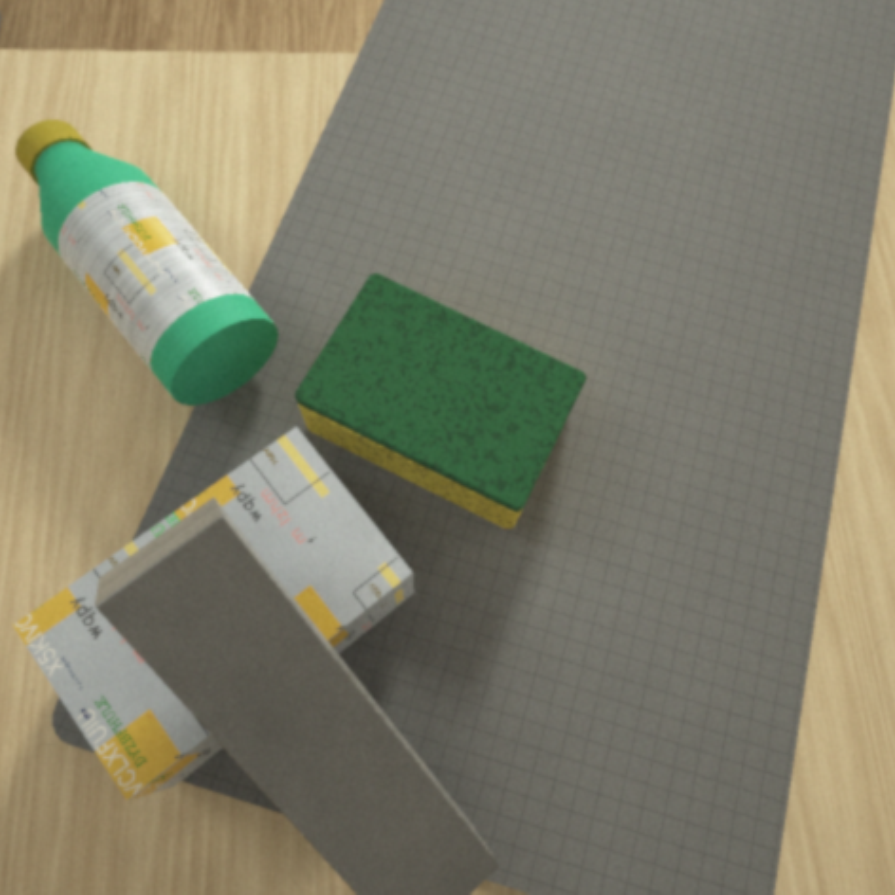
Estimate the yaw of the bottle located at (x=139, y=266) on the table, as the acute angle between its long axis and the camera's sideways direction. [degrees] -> approx. 50°
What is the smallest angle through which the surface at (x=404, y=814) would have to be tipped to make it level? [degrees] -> approx. 32°
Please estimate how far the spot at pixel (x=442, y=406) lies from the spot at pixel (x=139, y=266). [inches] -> approx. 5.4 inches
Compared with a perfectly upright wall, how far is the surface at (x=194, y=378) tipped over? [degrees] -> approx. 0°
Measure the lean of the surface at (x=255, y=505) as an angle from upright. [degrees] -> approx. 90°
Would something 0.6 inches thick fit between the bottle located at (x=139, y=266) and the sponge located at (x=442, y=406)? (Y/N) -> Y
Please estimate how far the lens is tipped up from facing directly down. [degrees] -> approx. 19°
